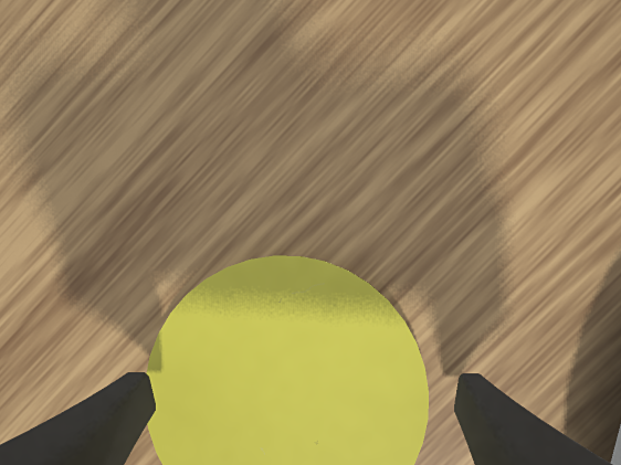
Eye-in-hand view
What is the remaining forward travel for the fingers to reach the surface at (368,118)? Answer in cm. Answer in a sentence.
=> The approach depth from the fingertips to the surface at (368,118) is about 4.4 cm.
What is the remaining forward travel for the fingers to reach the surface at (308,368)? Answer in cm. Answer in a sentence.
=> The approach depth from the fingertips to the surface at (308,368) is about 1.0 cm.
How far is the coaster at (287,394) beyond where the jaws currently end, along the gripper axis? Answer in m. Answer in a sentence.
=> Along the gripper's pointing direction, the coaster at (287,394) lies ahead of the fingertips by 0.007 m.
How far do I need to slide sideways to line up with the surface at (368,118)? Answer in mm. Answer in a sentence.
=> For the fingers to line up with the surface at (368,118), the hand should shift 21 mm right.
